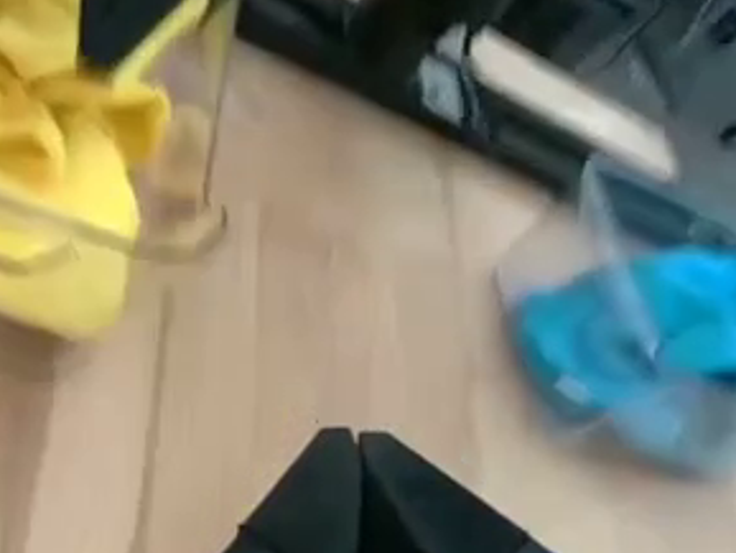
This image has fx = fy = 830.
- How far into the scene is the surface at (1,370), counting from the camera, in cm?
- Around 31.2 cm
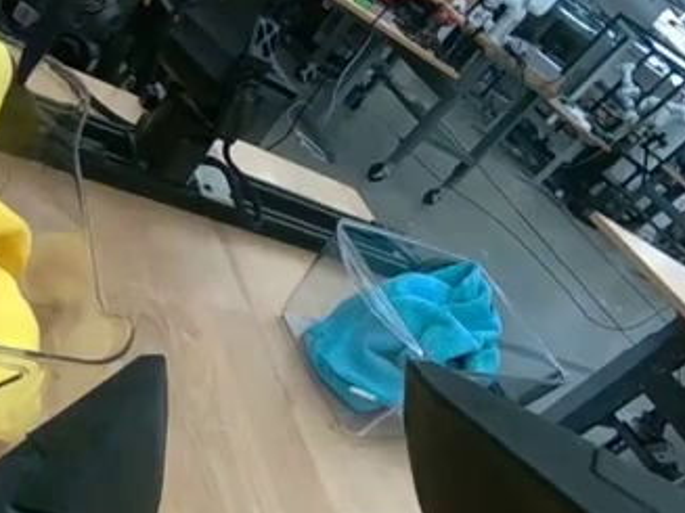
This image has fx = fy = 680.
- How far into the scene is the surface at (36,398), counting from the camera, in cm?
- Around 29.8 cm
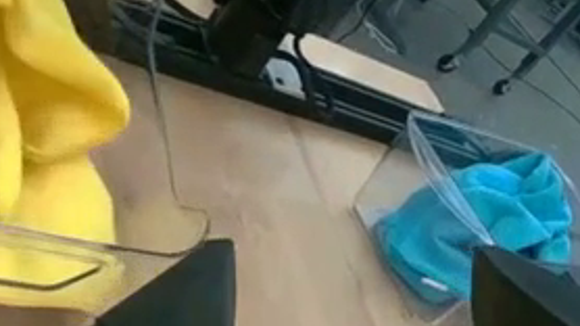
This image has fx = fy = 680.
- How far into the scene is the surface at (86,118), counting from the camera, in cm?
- Around 32.0 cm
